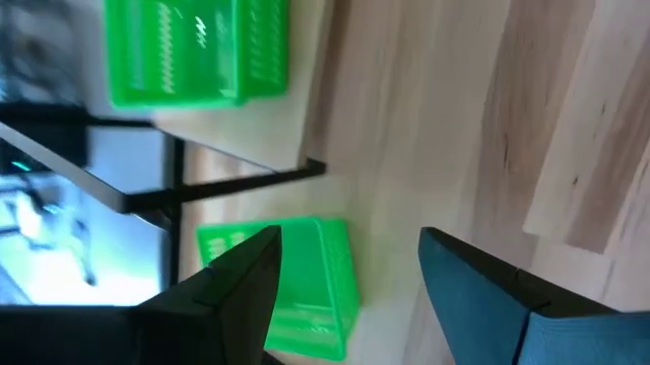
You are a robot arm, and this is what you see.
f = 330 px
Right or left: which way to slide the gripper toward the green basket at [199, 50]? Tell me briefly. Confirmed: left.
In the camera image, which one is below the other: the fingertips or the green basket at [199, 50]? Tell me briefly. The fingertips appear below the green basket at [199, 50] in the camera image.
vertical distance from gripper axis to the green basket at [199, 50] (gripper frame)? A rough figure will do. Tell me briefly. Offset is 3 inches up.
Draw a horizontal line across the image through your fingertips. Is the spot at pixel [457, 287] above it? No.
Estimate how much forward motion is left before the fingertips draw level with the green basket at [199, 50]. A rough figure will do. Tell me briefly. 9 inches more.
